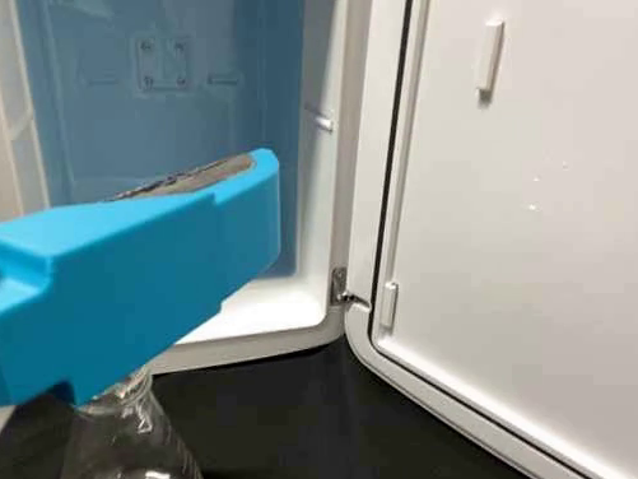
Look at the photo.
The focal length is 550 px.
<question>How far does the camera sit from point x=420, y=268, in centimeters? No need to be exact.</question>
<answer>38 cm</answer>
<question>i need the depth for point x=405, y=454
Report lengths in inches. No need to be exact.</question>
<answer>15 in</answer>
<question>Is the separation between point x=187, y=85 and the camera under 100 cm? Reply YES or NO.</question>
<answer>YES</answer>
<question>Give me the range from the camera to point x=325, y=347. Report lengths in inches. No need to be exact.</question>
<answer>18 in</answer>
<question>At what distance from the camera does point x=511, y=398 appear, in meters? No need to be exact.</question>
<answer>0.35 m</answer>
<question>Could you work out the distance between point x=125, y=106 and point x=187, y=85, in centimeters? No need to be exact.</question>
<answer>6 cm</answer>
